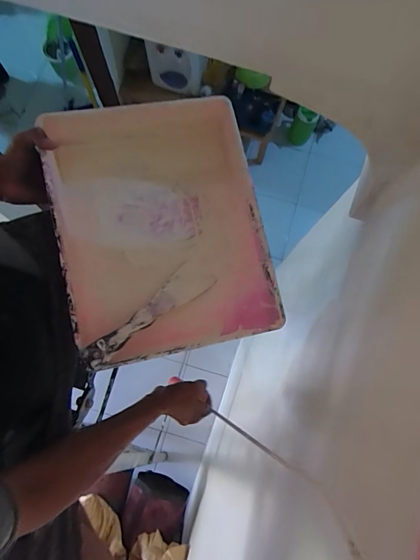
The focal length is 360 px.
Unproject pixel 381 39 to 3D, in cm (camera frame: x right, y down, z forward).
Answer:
(15.5, -21.8, 32.8)

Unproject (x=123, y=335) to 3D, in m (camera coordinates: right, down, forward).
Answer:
(-0.108, 0.069, 0.453)

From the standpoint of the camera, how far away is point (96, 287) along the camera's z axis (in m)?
0.50

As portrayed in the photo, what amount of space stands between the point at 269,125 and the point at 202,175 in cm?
195.4

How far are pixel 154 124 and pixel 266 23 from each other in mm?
245

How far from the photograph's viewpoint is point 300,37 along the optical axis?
1.138 ft

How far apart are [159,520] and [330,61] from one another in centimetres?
164.5

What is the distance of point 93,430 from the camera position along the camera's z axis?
0.48m

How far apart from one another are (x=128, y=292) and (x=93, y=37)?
2.00m

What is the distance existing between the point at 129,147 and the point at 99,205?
0.364 feet

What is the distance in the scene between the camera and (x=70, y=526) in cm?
48.0

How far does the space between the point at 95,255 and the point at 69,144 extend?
0.582 ft

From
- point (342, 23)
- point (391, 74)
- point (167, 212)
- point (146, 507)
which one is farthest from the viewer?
point (146, 507)

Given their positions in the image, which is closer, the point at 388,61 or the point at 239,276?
the point at 388,61

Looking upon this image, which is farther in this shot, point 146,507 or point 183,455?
point 183,455

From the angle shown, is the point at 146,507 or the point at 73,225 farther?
the point at 146,507

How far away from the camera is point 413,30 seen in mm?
313

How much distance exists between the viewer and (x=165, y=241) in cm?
54.0

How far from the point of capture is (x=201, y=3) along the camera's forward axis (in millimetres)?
334

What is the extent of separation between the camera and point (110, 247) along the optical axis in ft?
1.68

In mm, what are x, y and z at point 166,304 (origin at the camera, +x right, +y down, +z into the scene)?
(-59, 33, 487)

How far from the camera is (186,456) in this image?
209.2 cm

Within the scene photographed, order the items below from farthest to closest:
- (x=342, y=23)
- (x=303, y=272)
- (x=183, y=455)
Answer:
(x=183, y=455) > (x=303, y=272) > (x=342, y=23)
